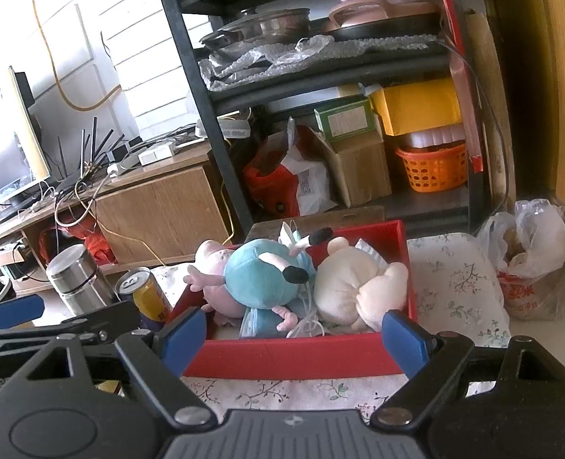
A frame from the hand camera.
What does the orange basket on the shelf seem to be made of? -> The orange basket seems to be made of plastic.
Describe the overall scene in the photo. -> A cluttered indoor space has a table with a patterned cloth, and soft toys are gathered in a container on it. Behind it stands a dark metal shelf holding cookware, boxes and a basket, with a wooden desk, cables and a screen to the left. Black gripper parts with blue pads reach in from the bottom of the view.
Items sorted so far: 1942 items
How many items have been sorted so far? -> 1942 items
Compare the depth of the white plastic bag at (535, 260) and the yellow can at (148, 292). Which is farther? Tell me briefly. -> the white plastic bag
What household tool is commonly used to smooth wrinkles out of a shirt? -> An iron
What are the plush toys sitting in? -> The plush toys are sitting in a red box.
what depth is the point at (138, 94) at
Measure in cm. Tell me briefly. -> Depth: 104.6 cm.
